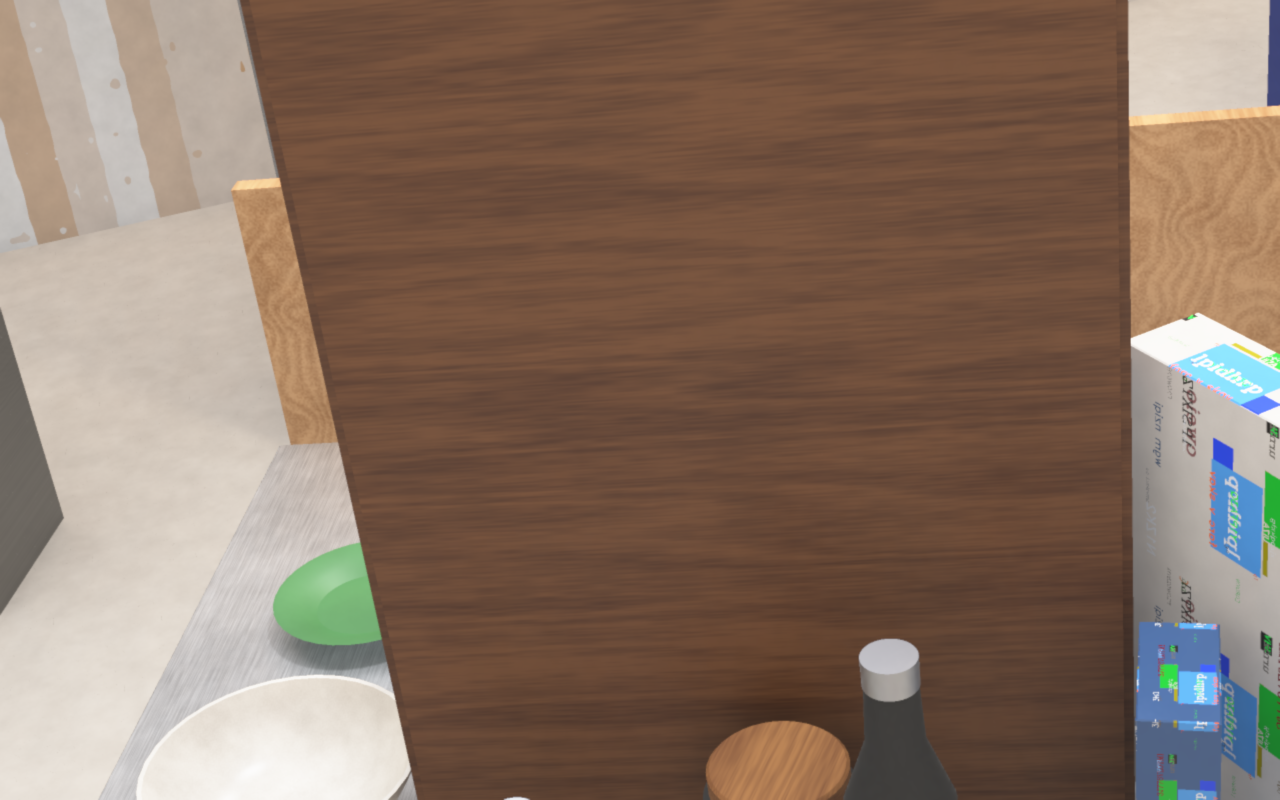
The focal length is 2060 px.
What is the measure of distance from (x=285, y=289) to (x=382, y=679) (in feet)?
1.468

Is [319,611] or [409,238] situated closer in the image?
[409,238]

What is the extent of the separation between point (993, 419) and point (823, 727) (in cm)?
23.0

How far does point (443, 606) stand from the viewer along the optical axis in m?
1.201

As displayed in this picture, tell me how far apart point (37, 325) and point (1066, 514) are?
3332 mm

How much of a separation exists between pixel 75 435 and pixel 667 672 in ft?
8.807

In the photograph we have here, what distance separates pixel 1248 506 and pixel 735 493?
0.274m

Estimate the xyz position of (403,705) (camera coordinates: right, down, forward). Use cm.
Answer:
(-14.3, 18.5, 124.4)

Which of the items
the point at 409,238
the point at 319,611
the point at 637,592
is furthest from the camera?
the point at 319,611

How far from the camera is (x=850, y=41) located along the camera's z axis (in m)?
1.010

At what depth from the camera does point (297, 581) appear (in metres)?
1.574

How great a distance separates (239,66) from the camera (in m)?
4.457

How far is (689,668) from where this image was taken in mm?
1206

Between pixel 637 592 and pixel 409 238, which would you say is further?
pixel 637 592

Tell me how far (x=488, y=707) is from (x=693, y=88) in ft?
1.360

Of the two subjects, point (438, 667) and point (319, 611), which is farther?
point (319, 611)

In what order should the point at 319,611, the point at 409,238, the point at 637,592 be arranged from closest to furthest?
the point at 409,238 → the point at 637,592 → the point at 319,611

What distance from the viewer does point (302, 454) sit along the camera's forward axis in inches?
70.04

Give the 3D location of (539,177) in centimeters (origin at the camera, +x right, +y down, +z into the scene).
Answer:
(-5.2, -11.5, 106.1)

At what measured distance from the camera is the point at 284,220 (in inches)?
68.96

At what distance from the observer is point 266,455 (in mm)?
3534

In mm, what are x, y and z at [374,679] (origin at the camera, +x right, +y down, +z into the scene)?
(-190, 200, 1474)

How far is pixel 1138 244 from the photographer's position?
5.500 ft
